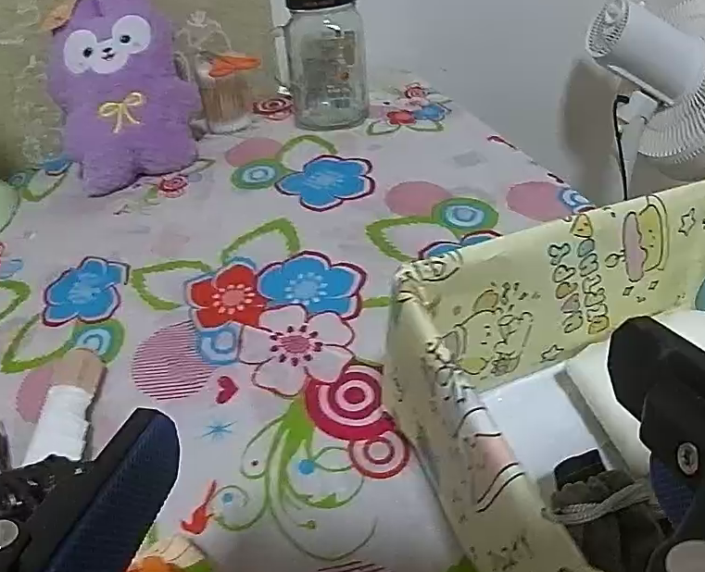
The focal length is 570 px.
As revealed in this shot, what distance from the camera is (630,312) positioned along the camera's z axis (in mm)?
275

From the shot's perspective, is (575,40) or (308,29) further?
(575,40)

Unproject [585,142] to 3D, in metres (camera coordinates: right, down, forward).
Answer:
(0.394, -0.244, 0.892)

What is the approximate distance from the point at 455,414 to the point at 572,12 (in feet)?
2.555

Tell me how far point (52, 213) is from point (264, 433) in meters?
0.358

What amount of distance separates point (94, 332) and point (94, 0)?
0.371 metres

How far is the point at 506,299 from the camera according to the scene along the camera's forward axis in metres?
0.242

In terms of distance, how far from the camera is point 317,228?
0.429 m

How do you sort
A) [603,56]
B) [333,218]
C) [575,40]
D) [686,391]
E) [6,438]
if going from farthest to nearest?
[575,40] > [603,56] > [333,218] > [6,438] > [686,391]

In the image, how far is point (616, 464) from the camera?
23.7 centimetres

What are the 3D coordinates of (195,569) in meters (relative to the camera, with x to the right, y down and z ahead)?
(-0.067, 0.116, 0.208)

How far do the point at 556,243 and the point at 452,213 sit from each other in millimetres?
195

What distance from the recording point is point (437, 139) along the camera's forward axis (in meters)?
0.530

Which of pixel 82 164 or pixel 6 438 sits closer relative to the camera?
pixel 6 438

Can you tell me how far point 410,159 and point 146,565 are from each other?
1.313 feet

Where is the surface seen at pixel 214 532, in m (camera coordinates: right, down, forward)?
(-0.067, 0.116, 0.246)

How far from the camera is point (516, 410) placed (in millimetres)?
268

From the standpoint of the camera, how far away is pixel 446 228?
41.2 centimetres

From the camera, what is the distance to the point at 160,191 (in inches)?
19.99

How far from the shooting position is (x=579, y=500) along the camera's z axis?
0.634ft

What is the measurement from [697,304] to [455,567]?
7.90 inches

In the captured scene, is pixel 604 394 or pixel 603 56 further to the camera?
pixel 603 56

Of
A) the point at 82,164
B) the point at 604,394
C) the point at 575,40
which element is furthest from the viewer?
the point at 575,40
